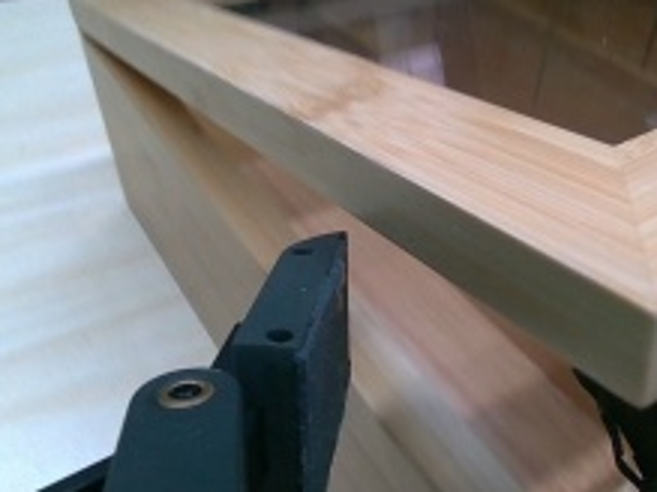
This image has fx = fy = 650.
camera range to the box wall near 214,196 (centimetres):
16.8
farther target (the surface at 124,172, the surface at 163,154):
surface at 124,172
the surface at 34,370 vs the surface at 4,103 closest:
surface at 34,370
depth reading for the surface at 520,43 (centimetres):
28.4
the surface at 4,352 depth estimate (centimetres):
22.6
